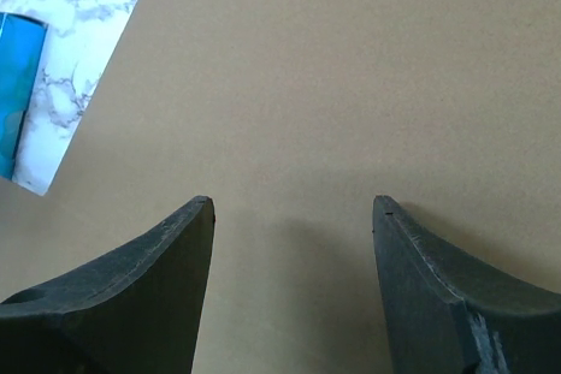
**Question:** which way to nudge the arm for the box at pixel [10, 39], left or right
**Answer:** Left

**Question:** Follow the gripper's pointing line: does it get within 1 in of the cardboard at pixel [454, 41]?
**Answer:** No

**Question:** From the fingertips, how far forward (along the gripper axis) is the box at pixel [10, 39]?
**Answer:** 26.8 cm

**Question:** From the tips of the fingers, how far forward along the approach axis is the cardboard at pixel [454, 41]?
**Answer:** 4.3 cm

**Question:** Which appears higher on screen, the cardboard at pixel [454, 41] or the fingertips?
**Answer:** The cardboard at pixel [454, 41]

